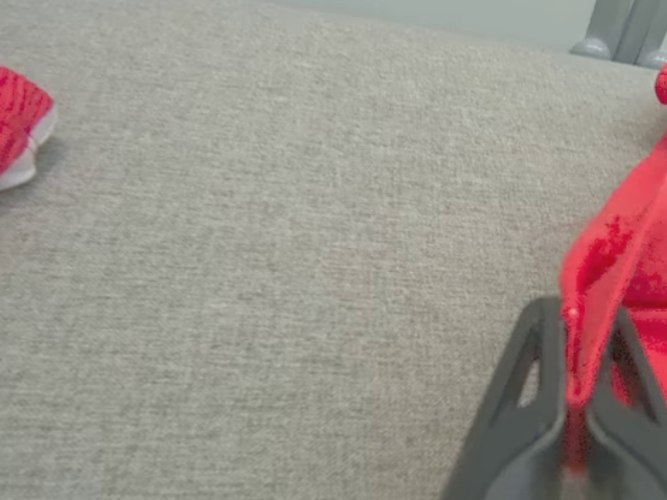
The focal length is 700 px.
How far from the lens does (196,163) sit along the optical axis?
0.226 meters

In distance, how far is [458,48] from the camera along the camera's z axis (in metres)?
0.309

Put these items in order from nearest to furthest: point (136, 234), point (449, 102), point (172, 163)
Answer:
point (136, 234), point (172, 163), point (449, 102)

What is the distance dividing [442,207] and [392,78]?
8.1 cm

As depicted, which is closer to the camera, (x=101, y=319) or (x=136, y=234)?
(x=101, y=319)

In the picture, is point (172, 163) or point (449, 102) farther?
point (449, 102)

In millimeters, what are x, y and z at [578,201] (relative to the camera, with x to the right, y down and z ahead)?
(80, -17, 221)

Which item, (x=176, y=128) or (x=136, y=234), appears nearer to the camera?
(x=136, y=234)

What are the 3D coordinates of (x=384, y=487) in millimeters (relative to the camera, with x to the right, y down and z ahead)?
(11, 52, 151)

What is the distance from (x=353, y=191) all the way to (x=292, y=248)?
3.0 centimetres

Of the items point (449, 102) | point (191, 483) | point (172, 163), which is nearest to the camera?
point (191, 483)

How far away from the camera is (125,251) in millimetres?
199

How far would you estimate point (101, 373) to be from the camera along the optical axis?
17.2 cm

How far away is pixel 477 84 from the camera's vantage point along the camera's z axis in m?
0.281

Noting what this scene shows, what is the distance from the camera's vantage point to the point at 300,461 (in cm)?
15.6

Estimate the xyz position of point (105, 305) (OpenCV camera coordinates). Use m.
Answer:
(-0.052, 0.013, 0.186)

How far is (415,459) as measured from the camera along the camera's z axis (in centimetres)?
15.5

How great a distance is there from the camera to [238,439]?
160 millimetres

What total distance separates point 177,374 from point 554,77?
205 mm

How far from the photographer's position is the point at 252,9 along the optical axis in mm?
312

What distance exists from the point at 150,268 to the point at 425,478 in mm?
89

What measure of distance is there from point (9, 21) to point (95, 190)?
106 mm

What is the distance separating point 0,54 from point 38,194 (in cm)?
7.8
